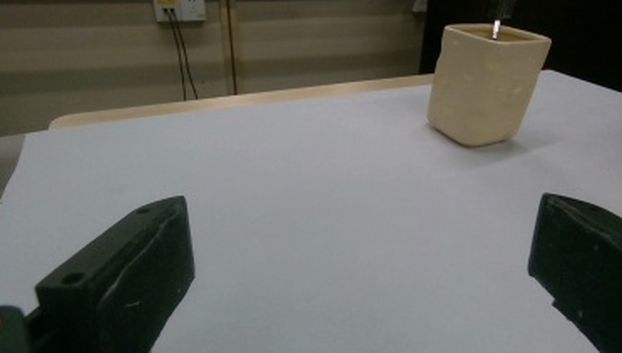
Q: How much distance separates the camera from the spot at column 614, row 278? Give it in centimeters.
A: 6.7 cm
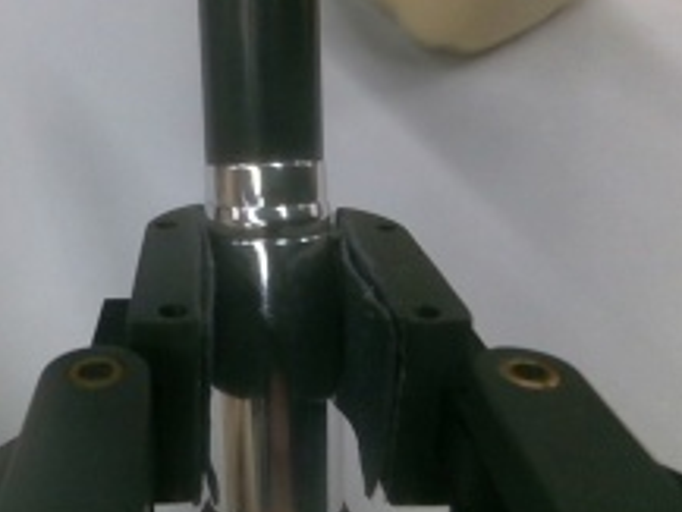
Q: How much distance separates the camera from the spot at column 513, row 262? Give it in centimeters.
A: 20.0 cm
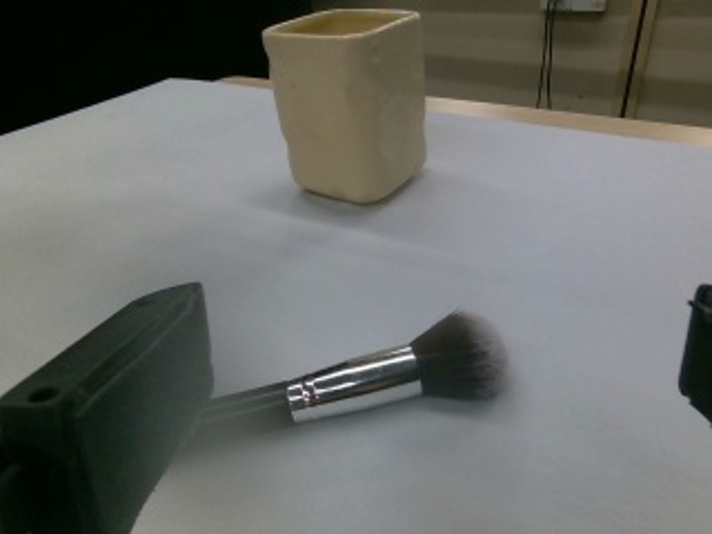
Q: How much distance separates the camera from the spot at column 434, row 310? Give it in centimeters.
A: 23.6 cm
